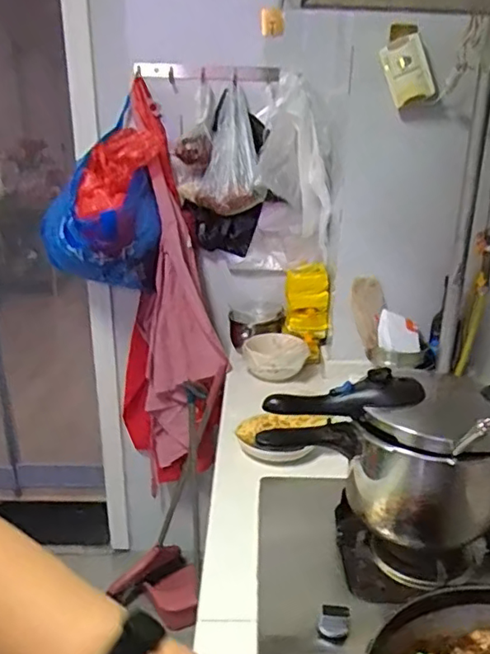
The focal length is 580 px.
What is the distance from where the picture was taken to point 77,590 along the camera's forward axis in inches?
13.07

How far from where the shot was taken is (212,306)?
5.211ft

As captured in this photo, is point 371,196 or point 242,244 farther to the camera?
point 242,244

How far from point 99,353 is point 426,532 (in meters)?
1.345

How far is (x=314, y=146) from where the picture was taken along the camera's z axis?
4.768ft

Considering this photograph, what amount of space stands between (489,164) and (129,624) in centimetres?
118.6

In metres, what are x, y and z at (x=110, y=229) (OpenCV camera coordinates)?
(-0.300, -0.216, 1.318)

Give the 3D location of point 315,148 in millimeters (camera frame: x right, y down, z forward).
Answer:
(176, -442, 1450)

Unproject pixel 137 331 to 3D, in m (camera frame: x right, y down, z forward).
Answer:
(-0.324, 0.016, 1.759)

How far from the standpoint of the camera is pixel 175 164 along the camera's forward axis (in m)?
1.491

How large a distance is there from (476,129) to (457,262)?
280 millimetres

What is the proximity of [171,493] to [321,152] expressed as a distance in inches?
44.27

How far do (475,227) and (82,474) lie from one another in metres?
1.726

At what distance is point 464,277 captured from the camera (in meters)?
1.276

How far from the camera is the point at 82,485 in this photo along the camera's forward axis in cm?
227.0

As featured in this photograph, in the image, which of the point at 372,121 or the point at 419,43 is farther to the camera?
the point at 372,121

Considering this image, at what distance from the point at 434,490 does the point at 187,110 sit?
118.7 cm

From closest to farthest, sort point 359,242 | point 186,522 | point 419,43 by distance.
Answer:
1. point 419,43
2. point 359,242
3. point 186,522

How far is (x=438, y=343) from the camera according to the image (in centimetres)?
136.0

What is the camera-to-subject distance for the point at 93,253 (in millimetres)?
1416

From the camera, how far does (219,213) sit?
61.08 inches

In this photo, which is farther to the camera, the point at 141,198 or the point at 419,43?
the point at 141,198

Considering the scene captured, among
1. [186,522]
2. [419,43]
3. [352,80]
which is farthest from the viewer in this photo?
[186,522]
